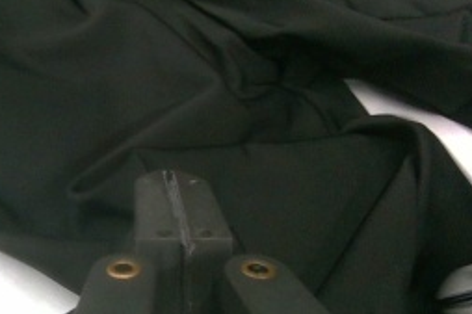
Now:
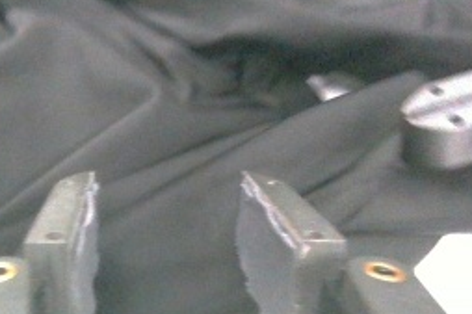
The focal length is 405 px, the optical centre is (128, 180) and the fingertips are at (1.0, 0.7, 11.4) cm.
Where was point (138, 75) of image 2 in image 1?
[196, 62]
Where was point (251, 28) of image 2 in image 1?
[306, 29]
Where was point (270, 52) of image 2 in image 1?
[314, 53]
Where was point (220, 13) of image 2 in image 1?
[279, 12]
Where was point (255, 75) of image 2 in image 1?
[297, 71]
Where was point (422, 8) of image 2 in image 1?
[460, 21]
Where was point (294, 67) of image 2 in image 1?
[329, 69]
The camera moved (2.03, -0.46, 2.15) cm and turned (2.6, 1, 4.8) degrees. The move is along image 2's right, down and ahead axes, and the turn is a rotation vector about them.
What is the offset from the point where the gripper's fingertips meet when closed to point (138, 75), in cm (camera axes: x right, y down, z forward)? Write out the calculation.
Match in image 1: (196, 62)
Lens distortion: small
With the camera's turn undone = (196, 62) rotated by (-2.6, -1, -4.8) degrees = (179, 77)
Disparity in x = 179 − 138 = 41 px
Pixels from centre = 179 − 128 = 51 px
Depth = (focal length × move right − pixels from centre × move ahead) ÷ disparity = (405 × 2.03 − 51 × 2.15) ÷ 41 = (822.15 − 109.65) ÷ 41 = 712.5 ÷ 41 = 17.4 cm
Right of the camera = (x − centre x) × depth ÷ focal length = (138 − 128) × 17.4 ÷ 405 = 0.4 cm
Down from the camera = (y − centre y) × depth ÷ focal length = (75 − 180) × 17.4 ÷ 405 = -4.5 cm
From the fingertips = (right, down, depth) − fingertips = (0.4, -4.5, 17.4) − (1.0, 0.7, 11.4) = (-0.6, -5.2, 6.0) cm
Would the fingertips close on that exact spot? no
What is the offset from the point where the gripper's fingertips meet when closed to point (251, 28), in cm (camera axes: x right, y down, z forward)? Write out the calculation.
Match in image 1: (306, 29)
Lens distortion: small
With the camera's turn undone = (306, 29) rotated by (-2.6, -1, -4.8) degrees = (283, 37)
Disparity in x = 283 − 251 = 32 px
Pixels from centre = 283 − 128 = 155 px
Depth = (focal length × move right − pixels from centre × move ahead) ÷ disparity = (405 × 2.03 − 155 × 2.15) ÷ 32 = (822.15 − 333.25) ÷ 32 = 488.9 ÷ 32 = 15.3 cm
Right of the camera = (x − centre x) × depth ÷ focal length = (251 − 128) × 15.3 ÷ 405 = 4.6 cm
Down from the camera = (y − centre y) × depth ÷ focal length = (28 − 180) × 15.3 ÷ 405 = -5.7 cm
From the fingertips = (right, down, depth) − fingertips = (4.6, -5.7, 15.3) − (1.0, 0.7, 11.4) = (3.6, -6.4, 3.9) cm
Would the fingertips close on that exact spot? no
